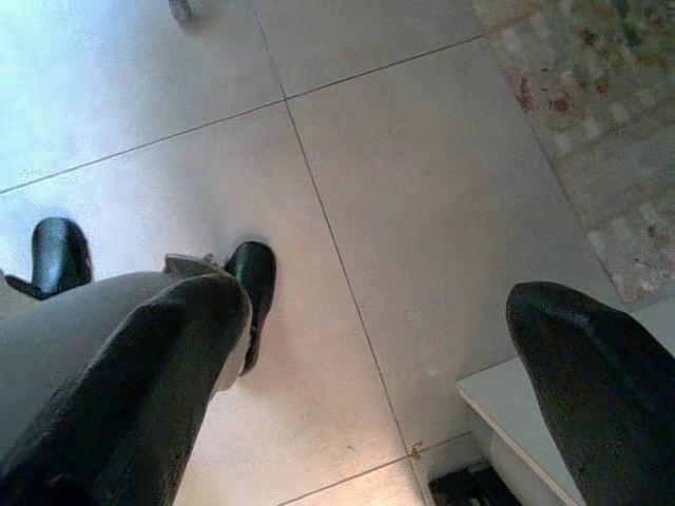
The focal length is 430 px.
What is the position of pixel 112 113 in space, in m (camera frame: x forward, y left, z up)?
(0.620, 0.332, 0.203)

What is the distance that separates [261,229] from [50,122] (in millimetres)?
342

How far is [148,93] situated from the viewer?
0.622 metres

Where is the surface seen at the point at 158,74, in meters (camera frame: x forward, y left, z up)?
(0.622, 0.265, 0.261)

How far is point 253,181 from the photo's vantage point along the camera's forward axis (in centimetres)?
64.2

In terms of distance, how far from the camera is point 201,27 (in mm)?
623

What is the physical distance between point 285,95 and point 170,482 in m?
0.633

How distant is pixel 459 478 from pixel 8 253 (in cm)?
76.2

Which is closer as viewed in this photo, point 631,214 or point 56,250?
point 56,250

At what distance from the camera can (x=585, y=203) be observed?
2.303 feet

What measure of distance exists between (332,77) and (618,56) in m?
0.472

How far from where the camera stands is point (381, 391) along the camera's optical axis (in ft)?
2.236

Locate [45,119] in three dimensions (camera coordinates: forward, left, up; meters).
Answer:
(0.614, 0.426, 0.193)

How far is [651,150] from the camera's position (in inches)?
27.62

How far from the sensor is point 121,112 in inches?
24.45

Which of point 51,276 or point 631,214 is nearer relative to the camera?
point 51,276

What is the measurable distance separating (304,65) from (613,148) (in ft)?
1.713

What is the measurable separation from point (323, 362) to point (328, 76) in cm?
44.1

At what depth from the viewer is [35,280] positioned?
1.982ft

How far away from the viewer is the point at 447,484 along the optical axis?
667 millimetres
